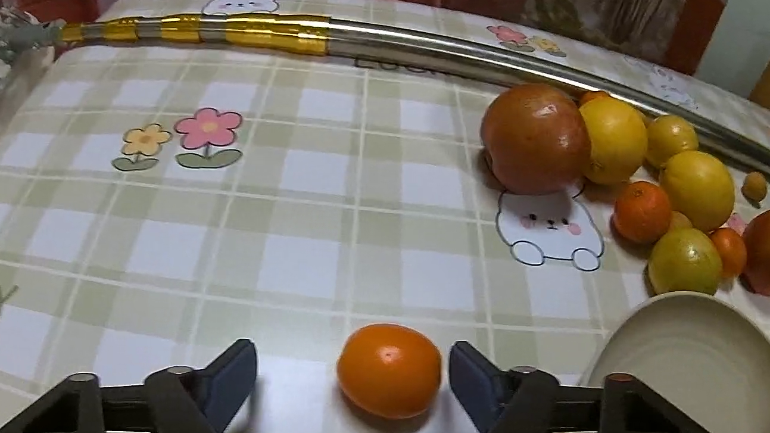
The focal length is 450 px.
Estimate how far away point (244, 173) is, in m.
0.237
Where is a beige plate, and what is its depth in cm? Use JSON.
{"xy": [692, 347], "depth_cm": 18.8}
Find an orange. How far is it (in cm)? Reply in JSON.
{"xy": [387, 366], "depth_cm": 14.1}
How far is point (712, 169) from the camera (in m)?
0.219
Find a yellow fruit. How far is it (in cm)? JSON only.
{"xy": [698, 183], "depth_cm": 22.1}
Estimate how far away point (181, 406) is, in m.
0.082
